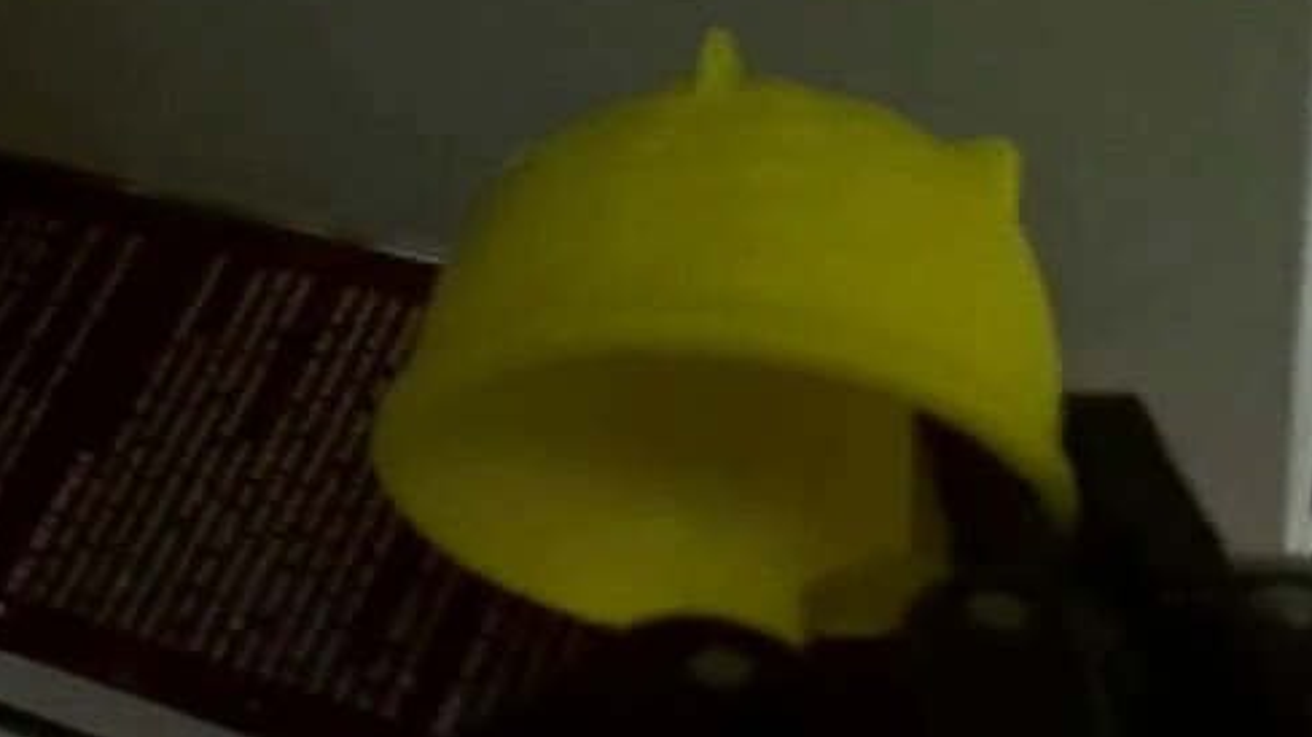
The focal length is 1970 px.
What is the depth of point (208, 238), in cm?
31.9
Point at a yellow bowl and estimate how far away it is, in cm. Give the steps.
Position in the image: (732, 200)
Endpoints: (454, 252), (1078, 490)
Span in pixels = sqrt((1078 - 454)^2 + (490 - 252)^2) = 668 px
Real span: about 5.2 cm
Distance from the camera = focal length * real span / span in pixels = 1970 * 5.2 / 668 = 15.3 cm
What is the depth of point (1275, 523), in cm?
28.6
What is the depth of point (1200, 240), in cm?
22.4
